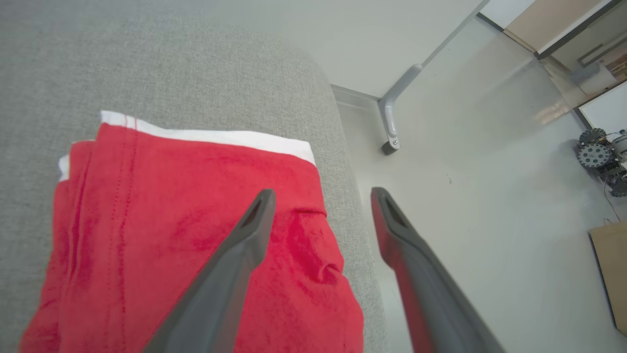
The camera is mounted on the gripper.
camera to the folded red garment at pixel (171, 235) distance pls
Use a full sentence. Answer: Seen from the camera, the folded red garment at pixel (171, 235) lies at a depth of 152 mm.
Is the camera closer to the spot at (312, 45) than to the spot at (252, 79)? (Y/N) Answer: N
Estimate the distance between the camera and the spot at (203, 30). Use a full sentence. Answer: The spot at (203, 30) has a depth from the camera of 238 mm.
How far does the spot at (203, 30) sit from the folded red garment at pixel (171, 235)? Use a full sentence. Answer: The distance separating the folded red garment at pixel (171, 235) and the spot at (203, 30) is roughly 205 mm.
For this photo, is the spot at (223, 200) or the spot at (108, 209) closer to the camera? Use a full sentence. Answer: In the depth comparison of the spot at (223, 200) and the spot at (108, 209), the closer one is the spot at (108, 209).
